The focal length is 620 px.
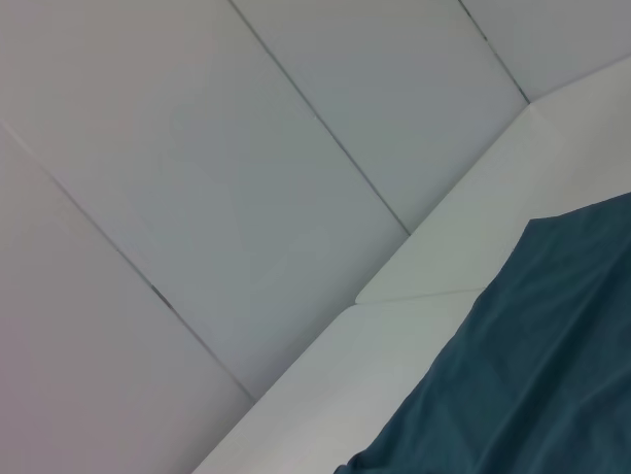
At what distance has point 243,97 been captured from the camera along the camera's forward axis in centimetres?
104.4

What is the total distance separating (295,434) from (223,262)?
1.113 feet

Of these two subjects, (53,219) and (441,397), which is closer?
(441,397)

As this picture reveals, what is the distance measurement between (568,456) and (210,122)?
30.29 inches

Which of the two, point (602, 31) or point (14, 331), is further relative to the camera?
point (602, 31)

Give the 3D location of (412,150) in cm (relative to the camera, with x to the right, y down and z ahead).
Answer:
(17.9, -15.9, 115.5)

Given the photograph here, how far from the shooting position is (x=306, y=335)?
1.040m

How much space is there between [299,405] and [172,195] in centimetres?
38.5

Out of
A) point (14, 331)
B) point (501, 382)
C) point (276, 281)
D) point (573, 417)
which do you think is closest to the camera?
point (573, 417)

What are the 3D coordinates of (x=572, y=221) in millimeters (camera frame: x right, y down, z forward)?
(283, -18, 689)

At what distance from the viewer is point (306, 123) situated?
1085 millimetres

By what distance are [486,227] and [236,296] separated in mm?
404

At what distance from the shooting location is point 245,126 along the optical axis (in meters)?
1.041

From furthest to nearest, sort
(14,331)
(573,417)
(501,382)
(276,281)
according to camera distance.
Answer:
(276,281)
(14,331)
(501,382)
(573,417)

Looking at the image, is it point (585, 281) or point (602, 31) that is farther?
point (602, 31)

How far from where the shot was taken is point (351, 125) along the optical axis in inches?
43.88

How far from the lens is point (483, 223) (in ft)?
2.944

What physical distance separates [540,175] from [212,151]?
506mm

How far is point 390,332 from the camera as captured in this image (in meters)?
0.809

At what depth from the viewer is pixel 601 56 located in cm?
108.1

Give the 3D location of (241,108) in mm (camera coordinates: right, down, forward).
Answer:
(-123, -214, 1042)

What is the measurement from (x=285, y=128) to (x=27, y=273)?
463mm

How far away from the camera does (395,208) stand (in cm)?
113.6
